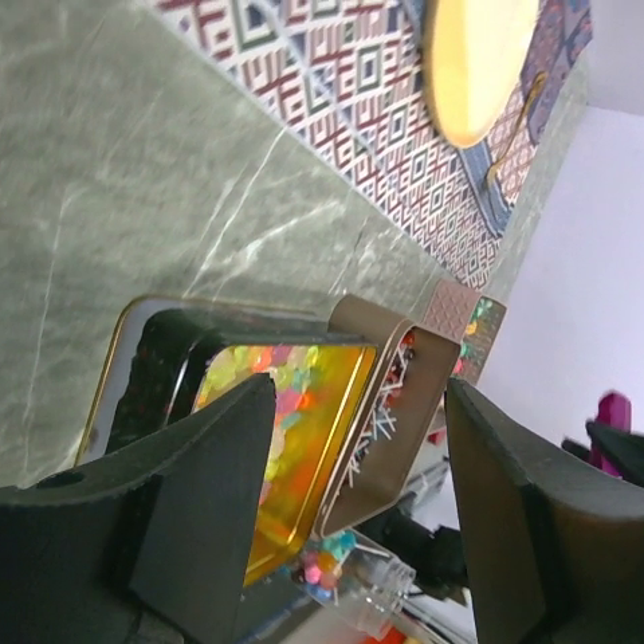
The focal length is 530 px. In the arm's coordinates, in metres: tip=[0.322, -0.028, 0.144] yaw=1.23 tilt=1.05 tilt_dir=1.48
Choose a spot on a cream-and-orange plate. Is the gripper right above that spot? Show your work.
Cream-and-orange plate: pixel (476, 39)
Spot straight below the gripper: (70, 256)
Offset right in the image ≈ 0.356 m
Offset up in the image ≈ 0.028 m
Image right, in the arm's axes = (cos(yaw), sin(yaw)) = (cos(1.23), sin(1.23)) = (0.334, 0.942)
Image up, in the arm's axes = (-sin(yaw), cos(yaw)) = (-0.942, 0.334)
Move = offset right · image right + offset up · image up = 0.356 · (0.334, 0.942) + 0.028 · (-0.942, 0.334) = (0.093, 0.345) m
New position = tip + move = (0.322, -0.028) + (0.093, 0.345) = (0.415, 0.317) m
Length of the move = √(0.093² + 0.345²) = 0.357 m
Lined up (within 0.02 m)? 0.357 ≥ 0.02, so no
